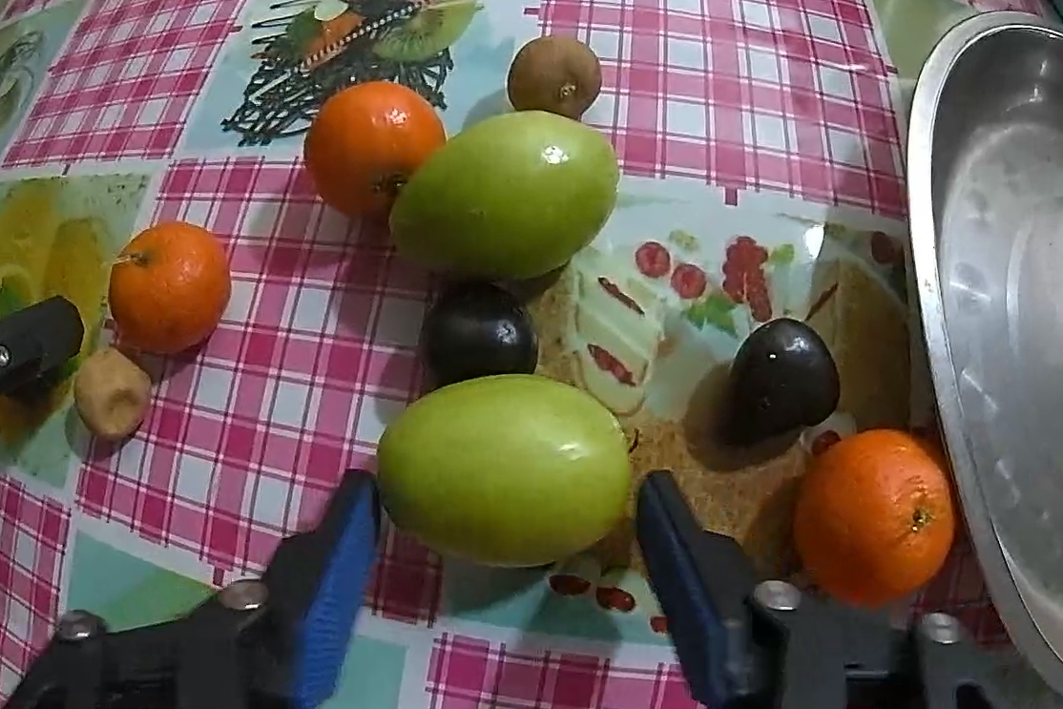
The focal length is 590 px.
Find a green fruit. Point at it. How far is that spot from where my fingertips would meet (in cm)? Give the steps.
Where the fingertips would meet: pixel (508, 495), depth ≈ 12.9 cm
Green fruit: pixel (497, 468), depth ≈ 10.3 cm
Ahead = object depth - fingertip depth = 10.3 - 12.9 = -2.6 cm
Right of the fingertips ≈ -0.2 cm
Down from the fingertips ≈ -1.2 cm
Distance = sqrt(ahead^2 + right^2 + down^2) = sqrt((-2.6)^2 + (-0.2)^2 + (-1.2)^2) = 2.9 cm
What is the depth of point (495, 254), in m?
0.127
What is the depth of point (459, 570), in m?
0.132
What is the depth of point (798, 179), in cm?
15.0
